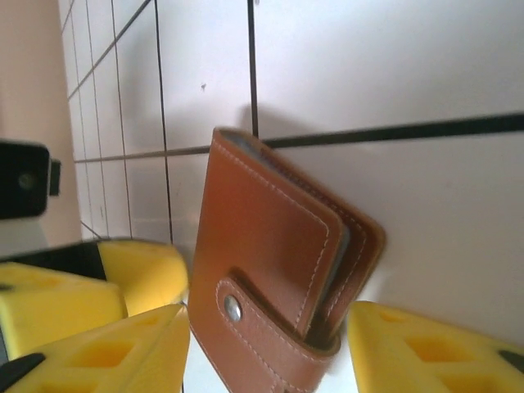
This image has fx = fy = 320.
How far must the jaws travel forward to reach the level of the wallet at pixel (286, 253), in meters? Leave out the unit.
0.012
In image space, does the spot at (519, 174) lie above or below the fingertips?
above
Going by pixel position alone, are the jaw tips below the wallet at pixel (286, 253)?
yes
